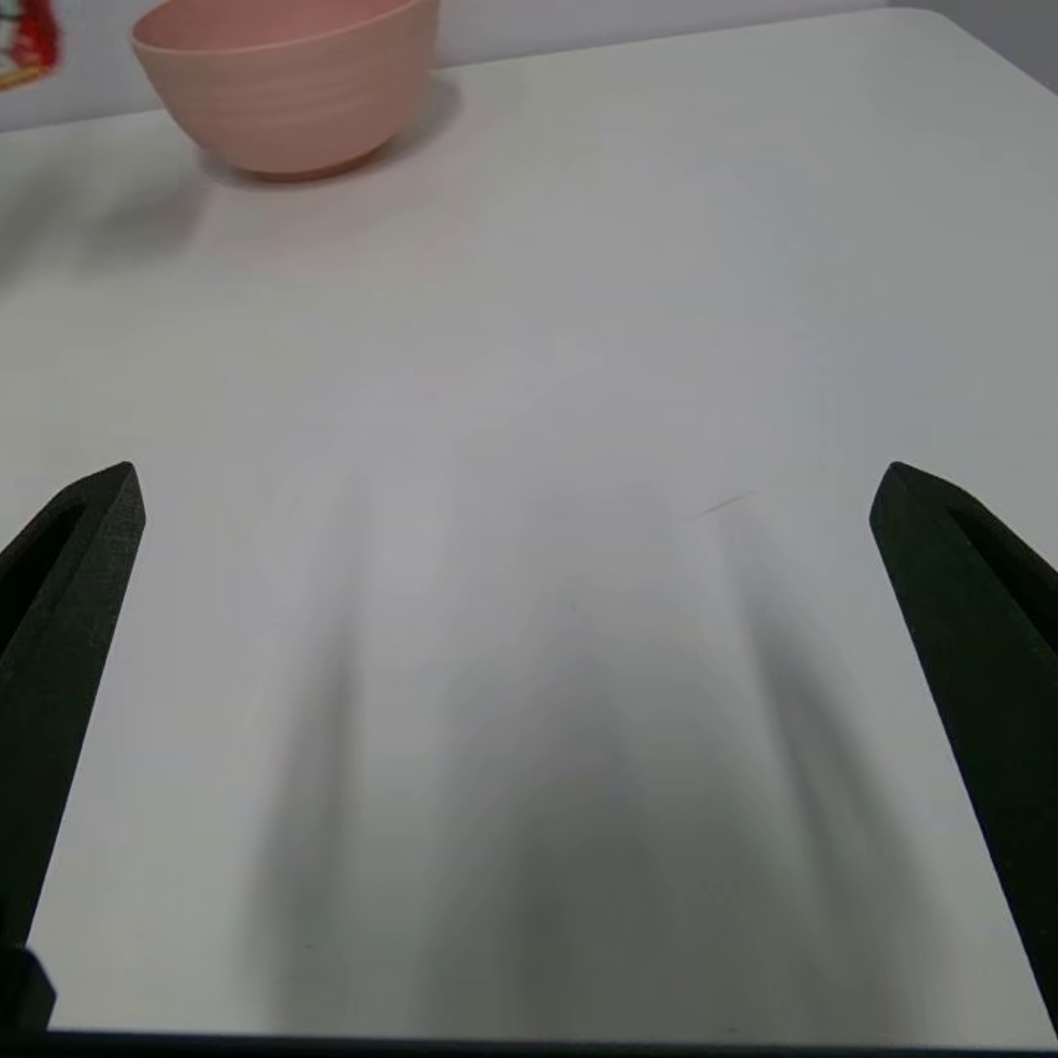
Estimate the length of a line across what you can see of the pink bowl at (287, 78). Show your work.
Real size: about 12.2 cm
Opposite edges: (156, 88), (426, 88)
Size in the image = 426 - 156 = 270 px
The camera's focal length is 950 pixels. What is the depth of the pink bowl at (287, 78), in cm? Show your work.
Depth = focal length * real size / size in the image = 950 * 12.2 / 270 = 42.9 cm
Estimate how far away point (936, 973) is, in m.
0.174
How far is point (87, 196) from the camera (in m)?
0.484
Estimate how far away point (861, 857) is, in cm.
19.2
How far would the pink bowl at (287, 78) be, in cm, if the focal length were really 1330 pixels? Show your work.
Depth = focal length * real size / size in the image = 1330 * 12.2 / 270 = 60.1 cm
